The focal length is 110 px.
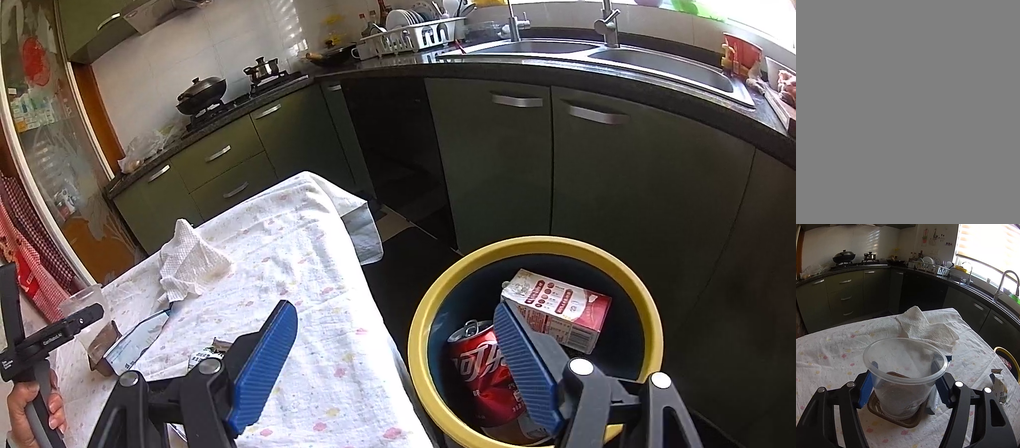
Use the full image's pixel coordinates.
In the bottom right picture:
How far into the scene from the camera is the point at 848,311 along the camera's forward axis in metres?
1.185

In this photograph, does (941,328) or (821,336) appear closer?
(821,336)

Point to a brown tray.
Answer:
[907, 423]

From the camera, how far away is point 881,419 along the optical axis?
111 millimetres

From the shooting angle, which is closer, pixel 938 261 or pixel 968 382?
pixel 968 382

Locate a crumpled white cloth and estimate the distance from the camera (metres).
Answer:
(926, 328), 0.270 metres

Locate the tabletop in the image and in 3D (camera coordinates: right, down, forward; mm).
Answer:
(817, 355), at (-177, 37, 151)

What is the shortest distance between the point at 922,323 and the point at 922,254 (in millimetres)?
1640

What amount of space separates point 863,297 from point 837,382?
1312 mm

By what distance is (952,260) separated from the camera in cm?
106.7

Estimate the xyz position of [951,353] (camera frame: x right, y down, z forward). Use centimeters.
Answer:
(10.5, 4.1, 23.6)

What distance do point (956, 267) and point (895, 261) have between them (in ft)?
2.847

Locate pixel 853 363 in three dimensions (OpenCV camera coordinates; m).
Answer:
(-0.099, 0.050, 0.173)

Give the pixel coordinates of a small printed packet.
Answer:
[999,387]

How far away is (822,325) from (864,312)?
609 mm

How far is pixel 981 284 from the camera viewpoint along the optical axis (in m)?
0.952

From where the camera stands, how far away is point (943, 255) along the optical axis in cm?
111.5

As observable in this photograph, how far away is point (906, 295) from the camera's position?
1.202 meters

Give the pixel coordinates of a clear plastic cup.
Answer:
[904, 375]

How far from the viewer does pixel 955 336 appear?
0.848 feet

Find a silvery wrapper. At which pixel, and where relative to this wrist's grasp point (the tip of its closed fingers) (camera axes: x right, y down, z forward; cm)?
(933,399), offset (4.2, 5.0, -0.7)

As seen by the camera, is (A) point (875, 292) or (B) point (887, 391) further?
(A) point (875, 292)

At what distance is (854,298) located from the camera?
114.4 cm
